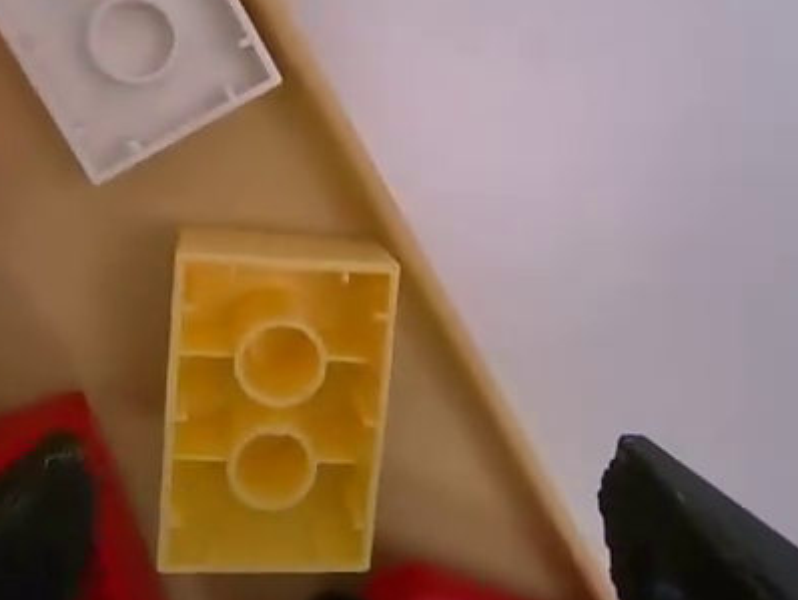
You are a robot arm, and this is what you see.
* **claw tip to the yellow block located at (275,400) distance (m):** 0.02
